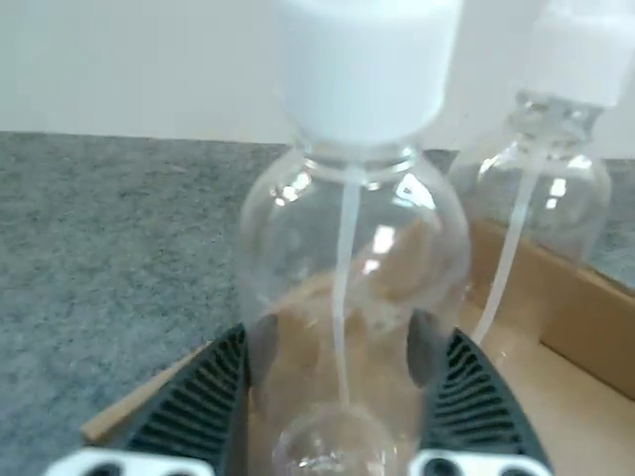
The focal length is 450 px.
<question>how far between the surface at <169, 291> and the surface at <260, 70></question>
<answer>Roughly 6.2in.</answer>
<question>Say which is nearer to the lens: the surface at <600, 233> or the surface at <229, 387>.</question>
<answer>The surface at <229, 387>.</answer>
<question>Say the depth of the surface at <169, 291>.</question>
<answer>Roughly 8.1in.</answer>
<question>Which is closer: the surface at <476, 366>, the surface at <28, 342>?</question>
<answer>The surface at <476, 366>.</answer>
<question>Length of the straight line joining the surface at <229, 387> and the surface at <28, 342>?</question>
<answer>Roughly 5.2in.</answer>
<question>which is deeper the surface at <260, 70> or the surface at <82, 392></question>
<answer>The surface at <260, 70>.</answer>
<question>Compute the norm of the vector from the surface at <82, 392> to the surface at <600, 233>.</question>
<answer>Roughly 10.2in.</answer>
